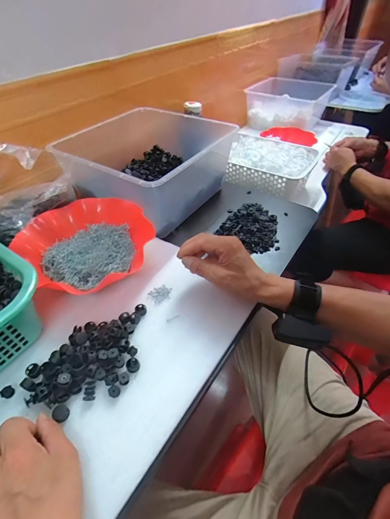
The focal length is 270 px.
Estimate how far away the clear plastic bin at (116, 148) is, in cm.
60.2
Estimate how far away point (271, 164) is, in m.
0.760
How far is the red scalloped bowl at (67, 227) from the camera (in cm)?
47.1
